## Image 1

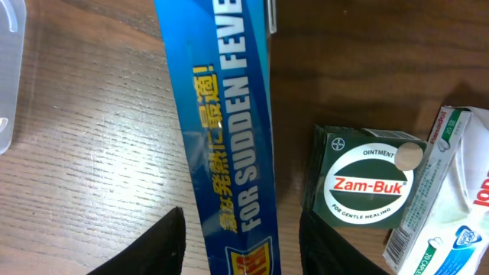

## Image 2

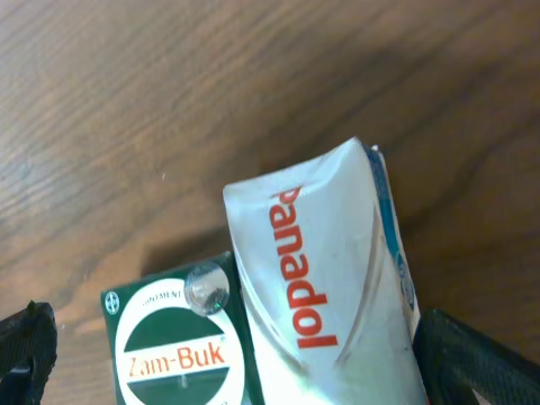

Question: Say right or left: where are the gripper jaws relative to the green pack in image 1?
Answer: left

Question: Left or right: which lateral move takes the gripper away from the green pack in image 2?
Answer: right

